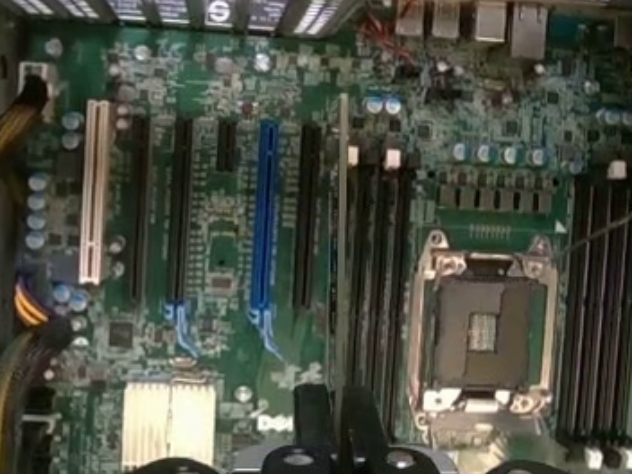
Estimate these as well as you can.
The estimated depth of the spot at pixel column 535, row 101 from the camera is 14.3 inches.
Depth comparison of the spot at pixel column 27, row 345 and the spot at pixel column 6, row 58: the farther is the spot at pixel column 6, row 58.
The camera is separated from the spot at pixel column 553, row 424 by 15.0 inches.
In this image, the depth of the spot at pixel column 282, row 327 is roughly 14.1 inches.
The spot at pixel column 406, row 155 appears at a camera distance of 13.4 inches.
